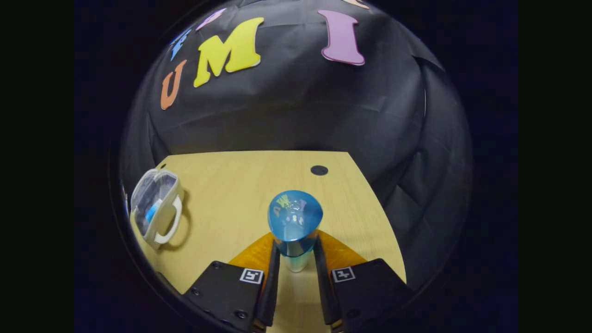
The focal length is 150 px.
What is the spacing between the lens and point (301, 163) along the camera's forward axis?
448 mm

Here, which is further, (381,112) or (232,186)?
(381,112)

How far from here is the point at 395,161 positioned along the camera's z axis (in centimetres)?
52.6

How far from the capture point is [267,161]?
0.463 metres

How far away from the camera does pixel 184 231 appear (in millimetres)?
213

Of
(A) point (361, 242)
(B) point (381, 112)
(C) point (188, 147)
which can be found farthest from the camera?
(C) point (188, 147)

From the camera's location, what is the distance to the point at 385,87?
1.210 feet

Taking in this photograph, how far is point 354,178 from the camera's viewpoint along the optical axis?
0.372 meters

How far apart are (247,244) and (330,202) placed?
192 mm

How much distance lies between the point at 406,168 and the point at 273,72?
2.345 feet

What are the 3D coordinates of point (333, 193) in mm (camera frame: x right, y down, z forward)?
(84, 64, 323)

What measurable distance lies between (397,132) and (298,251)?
0.583 m

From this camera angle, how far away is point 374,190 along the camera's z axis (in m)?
0.620

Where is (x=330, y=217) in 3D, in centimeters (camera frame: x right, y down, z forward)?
(6.5, 10.6, 26.2)

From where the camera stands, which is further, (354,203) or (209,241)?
(354,203)

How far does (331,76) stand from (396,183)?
611 millimetres

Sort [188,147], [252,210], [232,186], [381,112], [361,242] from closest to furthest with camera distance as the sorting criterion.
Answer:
[361,242] → [252,210] → [232,186] → [381,112] → [188,147]

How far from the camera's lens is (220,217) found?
260 millimetres

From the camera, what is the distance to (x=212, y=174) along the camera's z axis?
0.404 meters

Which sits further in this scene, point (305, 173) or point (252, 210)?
point (305, 173)

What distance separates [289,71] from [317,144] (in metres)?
0.312

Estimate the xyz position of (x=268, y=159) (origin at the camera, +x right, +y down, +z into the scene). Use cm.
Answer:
(-9.5, -3.5, 47.2)

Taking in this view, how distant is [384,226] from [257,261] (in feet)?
0.835
